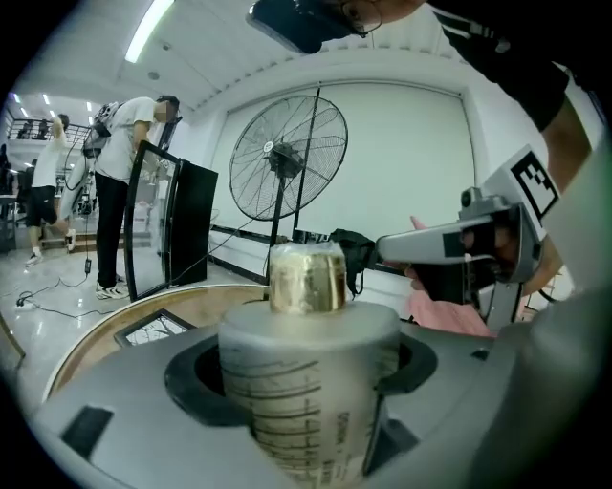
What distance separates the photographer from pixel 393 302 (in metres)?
1.086

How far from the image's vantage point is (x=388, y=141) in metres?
1.178

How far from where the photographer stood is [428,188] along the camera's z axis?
107.7 centimetres

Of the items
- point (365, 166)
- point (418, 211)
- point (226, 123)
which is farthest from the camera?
point (226, 123)

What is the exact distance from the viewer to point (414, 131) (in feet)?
3.460

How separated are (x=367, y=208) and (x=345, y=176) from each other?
0.409 meters

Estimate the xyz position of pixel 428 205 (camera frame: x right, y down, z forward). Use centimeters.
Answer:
(113.9, -36.1, 109.1)

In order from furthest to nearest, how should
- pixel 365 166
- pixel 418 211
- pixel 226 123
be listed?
pixel 226 123 → pixel 365 166 → pixel 418 211

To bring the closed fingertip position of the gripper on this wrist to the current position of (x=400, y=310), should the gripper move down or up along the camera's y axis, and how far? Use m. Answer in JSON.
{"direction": "down", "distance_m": 0.529}

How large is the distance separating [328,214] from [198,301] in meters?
1.343

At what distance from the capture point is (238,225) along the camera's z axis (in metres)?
1.945

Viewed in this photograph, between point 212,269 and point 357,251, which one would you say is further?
point 212,269

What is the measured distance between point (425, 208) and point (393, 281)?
74.5cm

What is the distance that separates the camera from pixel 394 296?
108.2 cm

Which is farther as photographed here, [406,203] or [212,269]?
[212,269]

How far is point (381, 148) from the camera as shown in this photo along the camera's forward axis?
3.988 ft

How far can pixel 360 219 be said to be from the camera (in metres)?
1.350

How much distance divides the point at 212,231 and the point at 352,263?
6.902 feet

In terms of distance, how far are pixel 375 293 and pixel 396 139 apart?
5.041 ft

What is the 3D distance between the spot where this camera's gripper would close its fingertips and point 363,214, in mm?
1387

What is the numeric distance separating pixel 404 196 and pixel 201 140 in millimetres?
3454

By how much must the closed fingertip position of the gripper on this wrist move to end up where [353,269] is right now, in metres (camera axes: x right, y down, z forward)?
(0.374, 0.160, 1.043)

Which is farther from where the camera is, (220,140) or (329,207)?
(220,140)

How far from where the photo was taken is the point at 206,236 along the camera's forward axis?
123.7cm

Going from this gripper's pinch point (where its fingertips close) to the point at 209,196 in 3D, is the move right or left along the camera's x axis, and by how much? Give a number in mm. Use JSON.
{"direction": "left", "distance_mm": 928}

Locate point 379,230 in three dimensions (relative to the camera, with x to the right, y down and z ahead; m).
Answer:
(0.686, -0.130, 1.290)

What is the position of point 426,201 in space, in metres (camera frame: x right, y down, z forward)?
(1.115, -0.407, 1.098)
